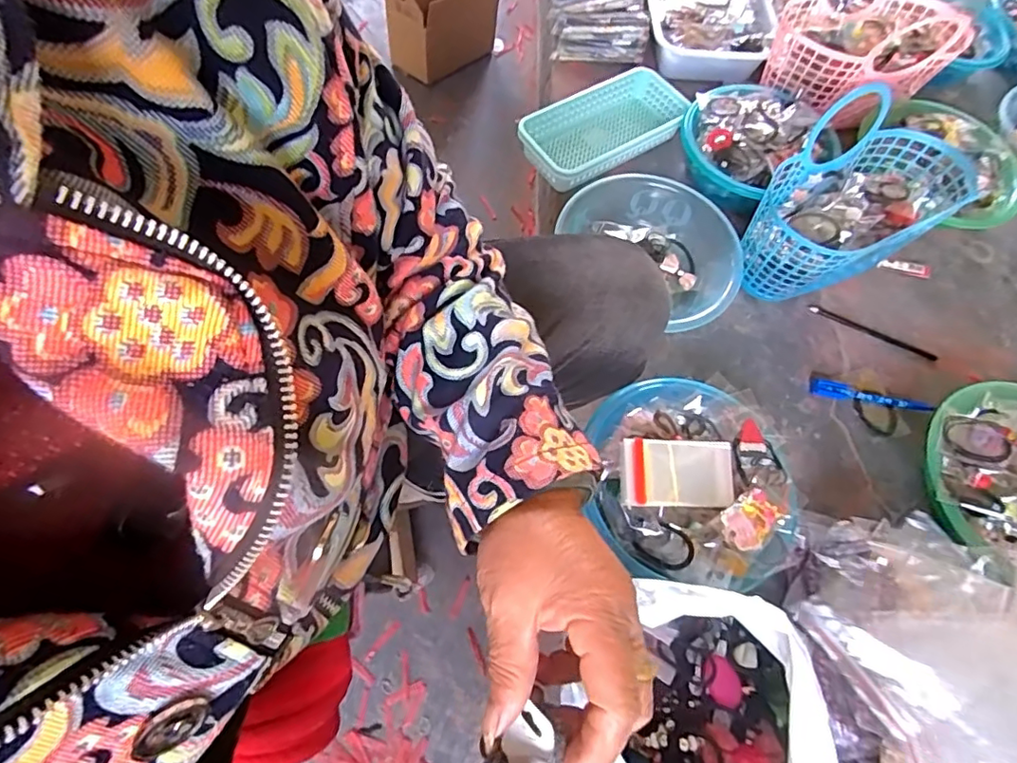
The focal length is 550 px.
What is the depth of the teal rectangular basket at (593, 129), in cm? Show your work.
Edges: (530, 163), (676, 88)
Actual size ≈ 25.7 cm
Size in pixels = √((676 - 530)² + (163 - 88)²) = 164 px
Distance from the camera = focal length · actual size / size in pixels = 550 · 25.7 / 164 = 86.2 cm
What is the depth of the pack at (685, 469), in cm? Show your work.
Edges: (620, 473), (735, 479)
Actual size ≈ 11.8 cm
Size in pixels = √((735 - 620)² + (479 - 473)²) = 115 px
Distance from the camera = focal length · actual size / size in pixels = 550 · 11.8 / 115 = 56.4 cm
